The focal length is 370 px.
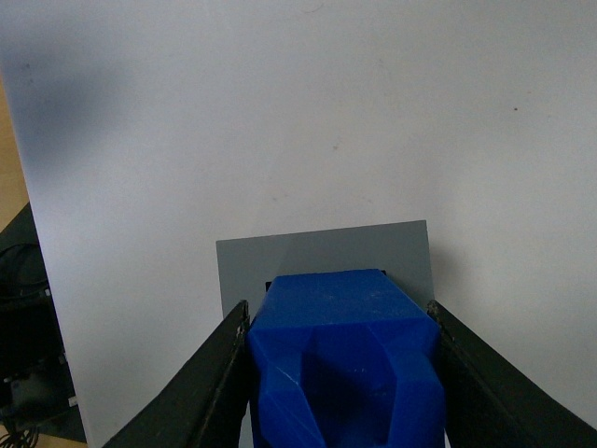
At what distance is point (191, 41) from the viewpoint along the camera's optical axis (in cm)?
24.8

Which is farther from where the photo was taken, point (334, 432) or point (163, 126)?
point (163, 126)

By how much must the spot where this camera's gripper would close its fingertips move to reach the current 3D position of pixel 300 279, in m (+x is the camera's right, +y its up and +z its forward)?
(-0.007, 0.003, 0.040)

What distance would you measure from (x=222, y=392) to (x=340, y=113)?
20.8 centimetres

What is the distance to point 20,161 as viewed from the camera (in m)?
0.25

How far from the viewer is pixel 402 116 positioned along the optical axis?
24.3 centimetres

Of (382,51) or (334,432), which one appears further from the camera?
(382,51)

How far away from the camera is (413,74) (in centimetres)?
24.5

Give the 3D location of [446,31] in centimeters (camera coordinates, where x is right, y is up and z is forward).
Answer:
(9.9, 13.2, 24.7)

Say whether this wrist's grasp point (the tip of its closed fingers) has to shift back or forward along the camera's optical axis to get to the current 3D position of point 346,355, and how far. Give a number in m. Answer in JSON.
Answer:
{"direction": "back", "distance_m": 0.021}

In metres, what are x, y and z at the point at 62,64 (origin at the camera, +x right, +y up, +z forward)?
(-0.160, 0.111, 0.249)

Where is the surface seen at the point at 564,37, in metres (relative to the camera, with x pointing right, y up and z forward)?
(0.178, 0.127, 0.246)

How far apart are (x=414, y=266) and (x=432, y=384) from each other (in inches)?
3.62

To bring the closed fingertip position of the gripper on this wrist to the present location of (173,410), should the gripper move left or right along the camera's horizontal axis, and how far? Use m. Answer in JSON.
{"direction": "left", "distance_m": 0.029}

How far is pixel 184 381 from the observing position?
6.8cm

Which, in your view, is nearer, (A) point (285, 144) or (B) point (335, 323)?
(B) point (335, 323)

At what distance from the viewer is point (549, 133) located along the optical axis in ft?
0.79

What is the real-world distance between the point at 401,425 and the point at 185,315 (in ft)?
0.64

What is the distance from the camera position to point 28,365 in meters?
0.69

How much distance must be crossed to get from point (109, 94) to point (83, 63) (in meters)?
0.03

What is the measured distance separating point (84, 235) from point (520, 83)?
0.30 metres

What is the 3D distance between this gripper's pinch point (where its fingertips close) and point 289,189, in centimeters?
14.9

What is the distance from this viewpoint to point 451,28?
247 mm

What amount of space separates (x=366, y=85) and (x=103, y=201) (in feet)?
0.62

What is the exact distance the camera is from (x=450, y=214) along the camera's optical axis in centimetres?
23.9
